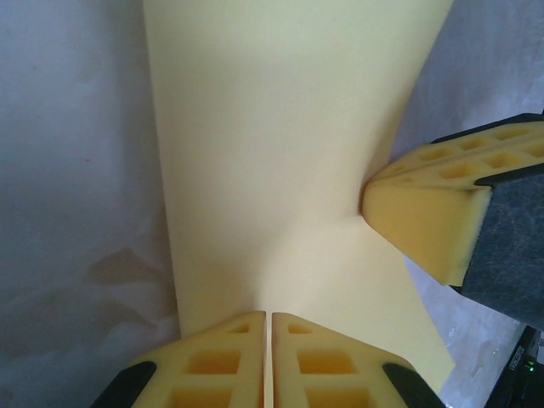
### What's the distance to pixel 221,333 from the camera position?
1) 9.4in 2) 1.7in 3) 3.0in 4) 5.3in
3

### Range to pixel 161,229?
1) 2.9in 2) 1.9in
1

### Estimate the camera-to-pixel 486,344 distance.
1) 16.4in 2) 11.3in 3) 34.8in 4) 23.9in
2

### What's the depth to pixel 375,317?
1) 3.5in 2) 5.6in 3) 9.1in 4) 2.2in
2

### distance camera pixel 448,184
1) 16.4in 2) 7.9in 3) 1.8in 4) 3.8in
4

